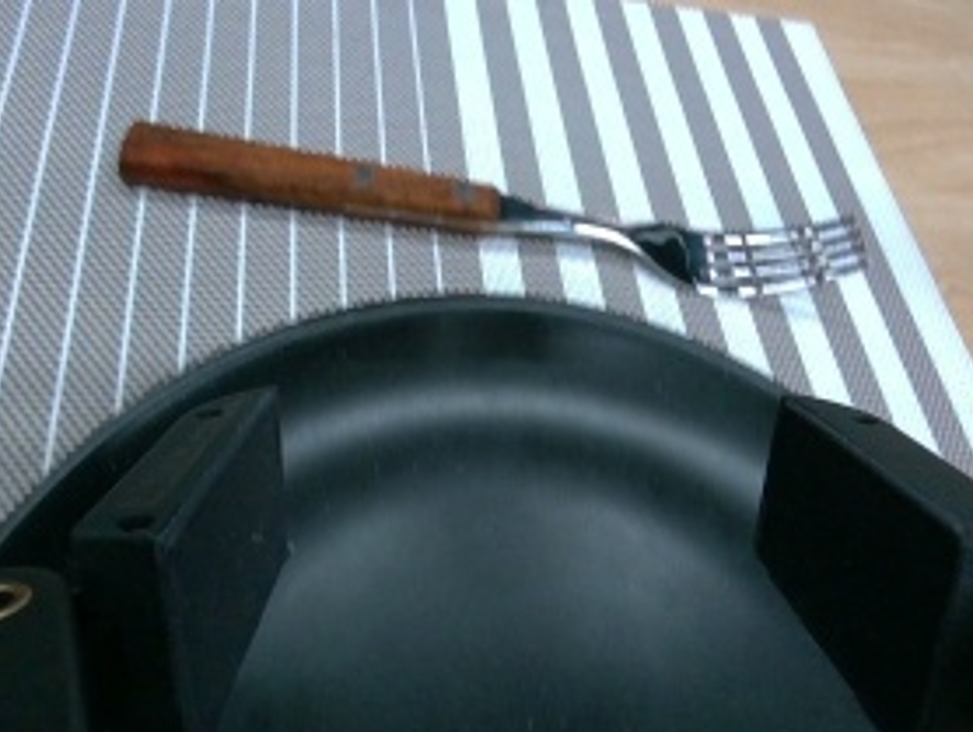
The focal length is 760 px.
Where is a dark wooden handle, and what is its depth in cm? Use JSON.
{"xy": [190, 162], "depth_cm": 19.2}
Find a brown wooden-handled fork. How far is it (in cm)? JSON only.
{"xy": [736, 264], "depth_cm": 22.4}
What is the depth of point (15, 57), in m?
0.208
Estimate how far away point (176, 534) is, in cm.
7.0
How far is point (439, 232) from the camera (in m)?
0.209
